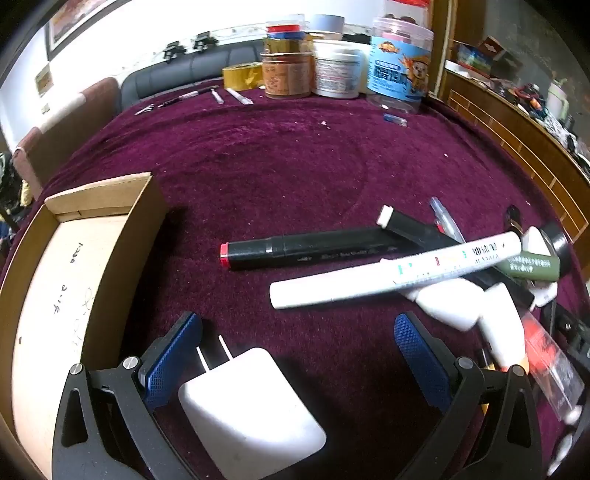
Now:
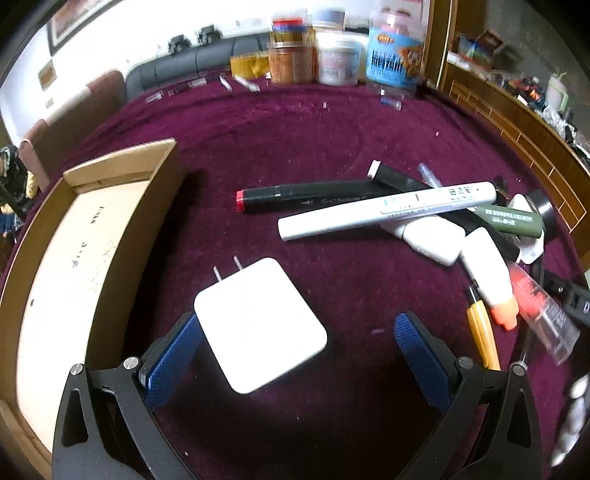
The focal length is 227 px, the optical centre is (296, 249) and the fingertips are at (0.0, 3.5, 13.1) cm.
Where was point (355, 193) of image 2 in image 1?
[361, 245]
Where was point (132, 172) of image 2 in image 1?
[110, 206]
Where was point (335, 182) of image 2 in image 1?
[337, 232]
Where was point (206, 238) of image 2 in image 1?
[188, 299]
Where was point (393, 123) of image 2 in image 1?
[398, 144]
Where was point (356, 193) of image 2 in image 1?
[362, 245]
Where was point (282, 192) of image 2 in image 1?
[275, 248]
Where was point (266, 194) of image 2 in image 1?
[256, 248]
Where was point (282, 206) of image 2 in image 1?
[275, 263]
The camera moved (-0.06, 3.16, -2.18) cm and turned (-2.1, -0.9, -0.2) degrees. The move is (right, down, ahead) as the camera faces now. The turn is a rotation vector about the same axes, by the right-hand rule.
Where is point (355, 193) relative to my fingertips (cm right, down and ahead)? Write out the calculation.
Match in image 1: (361, 245)
Lens distortion: small
Corrected for the turn = (361, 245) rotated by (2.1, 0.9, 0.2) degrees = (365, 237)
Shift in y = 237 - 193 = 44 px
Pixels from centre = 237 - 249 = -12 px
Depth = (focal length · move down - pixels from centre · move ahead) / shift = (227 · 3.16 - (-12) · (-2.18)) / 44 = (717.32 - 26.16) / 44 = 691.16 / 44 = 15.7 cm
Right of the camera ≈ 4.3 cm
Down from the camera ≈ -4.1 cm
Offset = (right, down, depth) - fingertips = (4.3, -4.1, 15.7) - (0.0, 3.5, 13.1) = (4.3, -7.6, 2.6) cm
Between the fingers? no
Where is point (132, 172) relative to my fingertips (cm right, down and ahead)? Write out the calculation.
Match in image 1: (110, 206)
Lens distortion: too large to triangulate
Estimated depth ≈ 17.0 cm
Right of the camera ≈ -16.0 cm
Down from the camera ≈ -7.6 cm
Offset = (right, down, depth) - fingertips = (-16.0, -7.6, 17.0) - (0.0, 3.5, 13.1) = (-16.0, -11.1, 3.9) cm
Between the fingers? no
